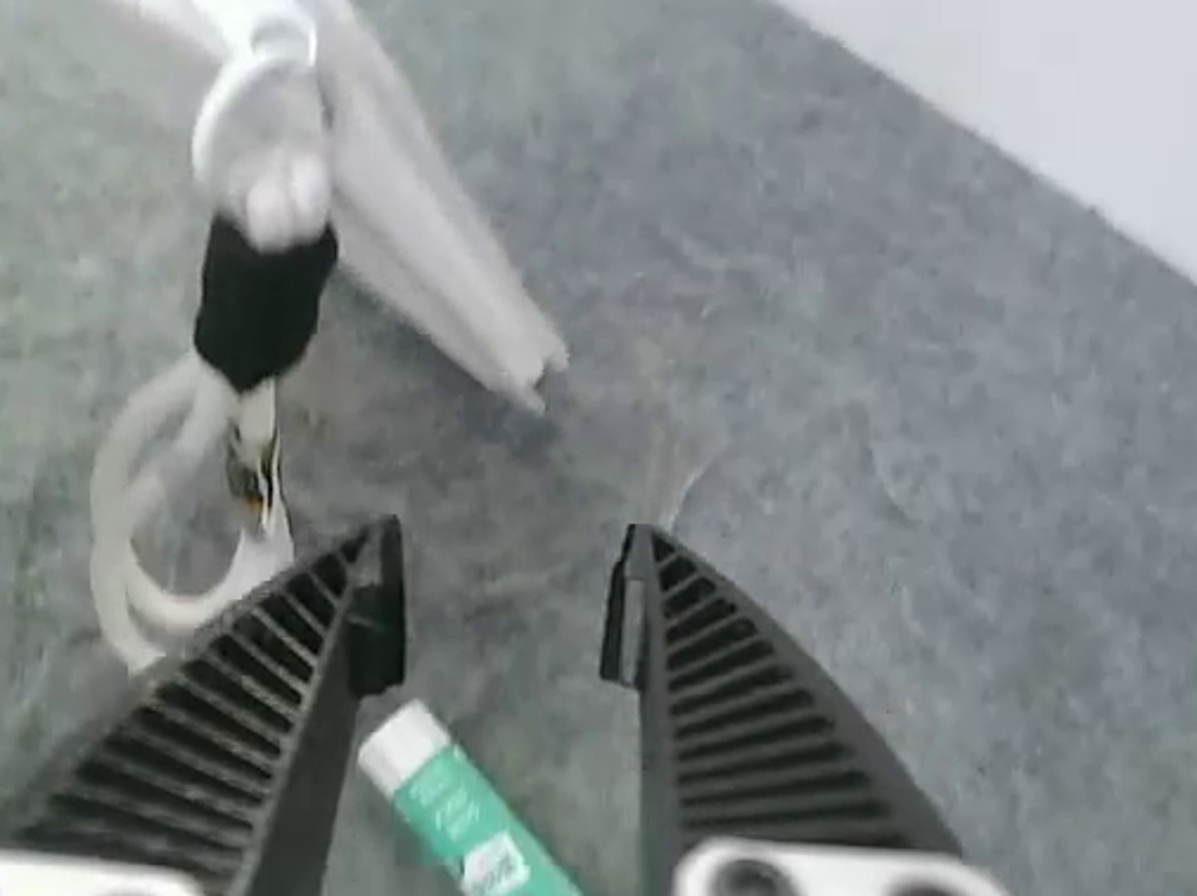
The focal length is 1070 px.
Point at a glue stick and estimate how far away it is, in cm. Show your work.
Position in the image: (449, 818)
Endpoints: (432, 855), (501, 798)
Span in the image = √((501 - 432)² + (855 - 798)²) = 89 px
Actual span ≈ 2.0 cm
Depth = focal length × actual span / span in the image = 1070 × 2.0 / 89 = 24.0 cm
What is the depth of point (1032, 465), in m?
0.326
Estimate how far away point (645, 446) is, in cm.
30.8
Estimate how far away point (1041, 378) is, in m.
0.346
